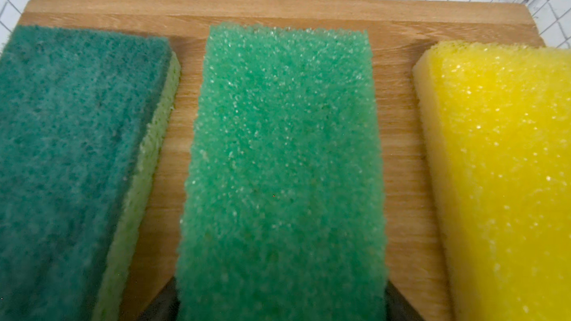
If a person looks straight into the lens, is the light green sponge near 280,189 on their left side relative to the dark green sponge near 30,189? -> yes
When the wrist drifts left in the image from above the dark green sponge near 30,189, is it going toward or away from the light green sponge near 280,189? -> away from
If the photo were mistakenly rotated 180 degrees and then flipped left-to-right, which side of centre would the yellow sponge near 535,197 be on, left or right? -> right
